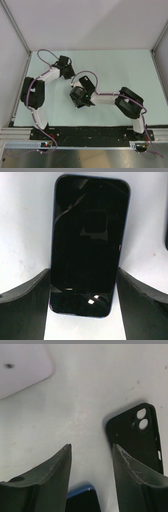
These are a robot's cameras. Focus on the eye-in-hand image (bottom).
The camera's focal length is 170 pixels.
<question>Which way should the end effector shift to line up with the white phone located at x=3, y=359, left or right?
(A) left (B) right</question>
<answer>A</answer>
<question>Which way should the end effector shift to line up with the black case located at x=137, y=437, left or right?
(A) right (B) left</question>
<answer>A</answer>
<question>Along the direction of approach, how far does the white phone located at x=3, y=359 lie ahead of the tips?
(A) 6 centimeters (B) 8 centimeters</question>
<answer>A</answer>
